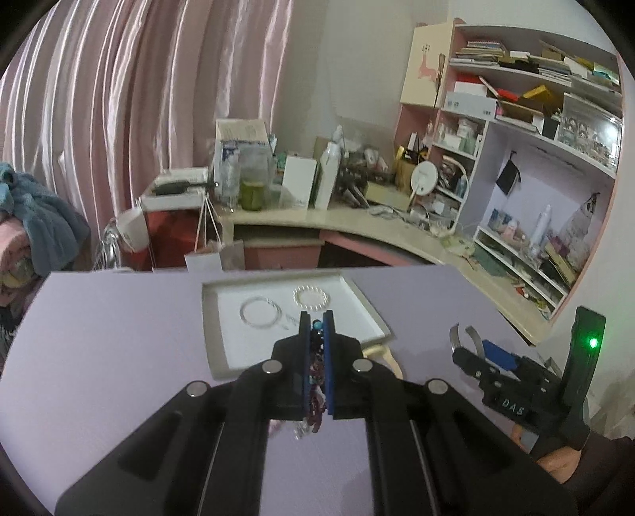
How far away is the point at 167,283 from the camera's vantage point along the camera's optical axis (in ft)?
1.380

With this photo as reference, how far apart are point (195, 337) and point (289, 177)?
649 mm

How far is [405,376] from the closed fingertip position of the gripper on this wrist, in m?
0.305

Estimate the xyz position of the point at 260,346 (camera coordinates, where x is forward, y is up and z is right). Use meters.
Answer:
(0.355, -0.134, -0.087)

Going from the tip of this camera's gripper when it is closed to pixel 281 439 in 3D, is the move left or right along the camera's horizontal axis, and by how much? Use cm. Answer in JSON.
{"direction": "left", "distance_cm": 4.2}

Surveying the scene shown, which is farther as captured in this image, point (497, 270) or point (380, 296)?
point (497, 270)

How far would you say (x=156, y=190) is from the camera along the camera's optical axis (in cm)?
64.4

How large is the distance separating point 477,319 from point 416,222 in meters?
0.598

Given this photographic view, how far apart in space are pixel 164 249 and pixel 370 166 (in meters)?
0.974

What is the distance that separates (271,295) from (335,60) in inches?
43.83

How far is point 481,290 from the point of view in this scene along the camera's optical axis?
2.142ft

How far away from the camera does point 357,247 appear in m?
0.882

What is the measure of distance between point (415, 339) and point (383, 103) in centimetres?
119.7

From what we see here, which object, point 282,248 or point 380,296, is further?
point 282,248

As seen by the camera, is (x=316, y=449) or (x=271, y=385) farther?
(x=316, y=449)

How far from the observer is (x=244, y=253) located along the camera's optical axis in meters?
0.814

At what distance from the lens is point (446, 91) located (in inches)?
32.92

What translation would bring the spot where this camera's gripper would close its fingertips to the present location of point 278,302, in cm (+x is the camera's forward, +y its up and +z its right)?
(31.3, -4.5, -7.1)

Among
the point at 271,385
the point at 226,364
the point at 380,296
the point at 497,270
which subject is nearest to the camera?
the point at 271,385

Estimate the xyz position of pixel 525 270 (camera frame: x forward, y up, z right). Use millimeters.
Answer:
(695, -42, 817)

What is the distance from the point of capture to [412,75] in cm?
95.7

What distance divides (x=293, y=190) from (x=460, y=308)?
66.7 cm

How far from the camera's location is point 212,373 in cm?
27.6

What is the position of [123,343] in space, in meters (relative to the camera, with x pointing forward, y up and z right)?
(0.281, -0.134, -0.309)

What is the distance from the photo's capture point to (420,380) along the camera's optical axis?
0.342 m

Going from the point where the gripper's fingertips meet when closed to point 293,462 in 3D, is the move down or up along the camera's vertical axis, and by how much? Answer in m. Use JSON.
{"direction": "down", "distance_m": 0.204}

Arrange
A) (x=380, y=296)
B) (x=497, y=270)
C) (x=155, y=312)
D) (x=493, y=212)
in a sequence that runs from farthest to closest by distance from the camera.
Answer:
(x=493, y=212)
(x=497, y=270)
(x=380, y=296)
(x=155, y=312)
